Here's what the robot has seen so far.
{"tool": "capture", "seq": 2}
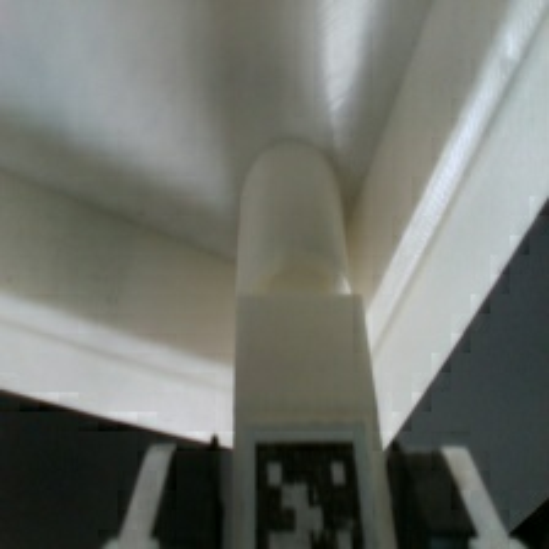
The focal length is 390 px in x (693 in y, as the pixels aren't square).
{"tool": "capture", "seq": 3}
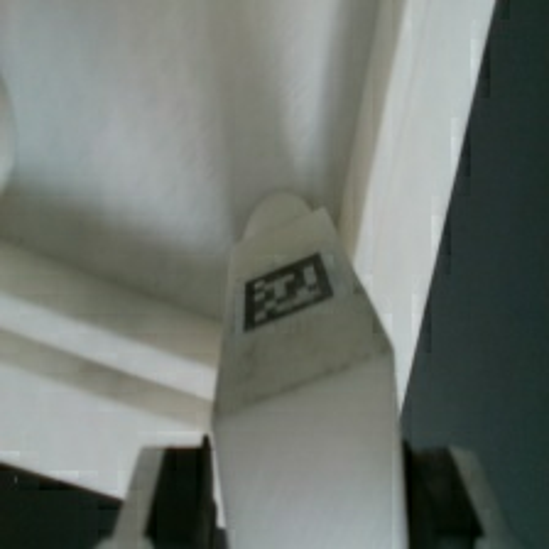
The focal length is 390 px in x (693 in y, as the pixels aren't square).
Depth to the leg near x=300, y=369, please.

6.7 centimeters

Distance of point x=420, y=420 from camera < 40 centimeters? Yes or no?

yes

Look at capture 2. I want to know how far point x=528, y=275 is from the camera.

14.4 centimeters

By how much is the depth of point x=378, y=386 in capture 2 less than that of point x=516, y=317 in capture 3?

4.8 centimeters

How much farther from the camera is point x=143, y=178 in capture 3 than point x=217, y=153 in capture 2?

2.6 centimeters

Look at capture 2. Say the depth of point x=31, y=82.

10.3 centimeters

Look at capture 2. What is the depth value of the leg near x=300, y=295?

7.8 centimeters

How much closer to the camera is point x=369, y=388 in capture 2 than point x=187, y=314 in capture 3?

7.3 centimeters

